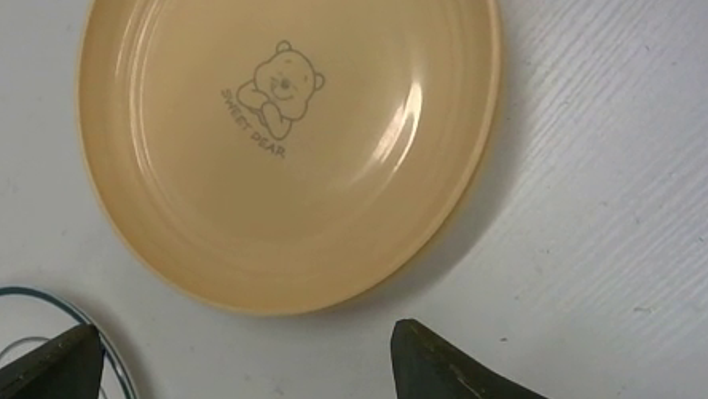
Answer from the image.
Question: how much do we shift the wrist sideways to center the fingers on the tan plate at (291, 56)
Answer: Laterally, the tan plate at (291, 56) lies away from the gripper tips by 1.6cm right.

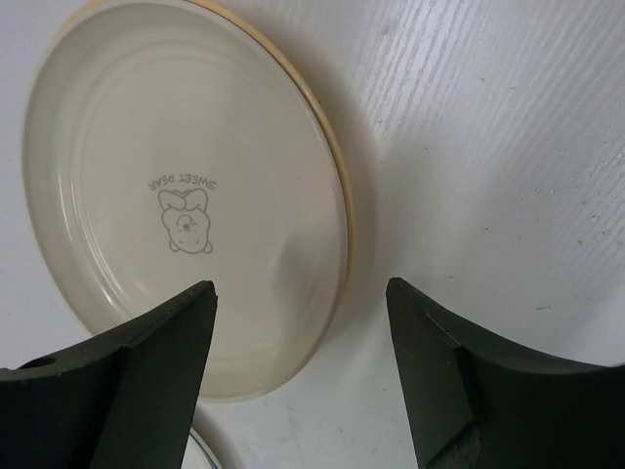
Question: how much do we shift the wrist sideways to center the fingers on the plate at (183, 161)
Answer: Laterally, the plate at (183, 161) lies away from the gripper tips by 5.8cm left.

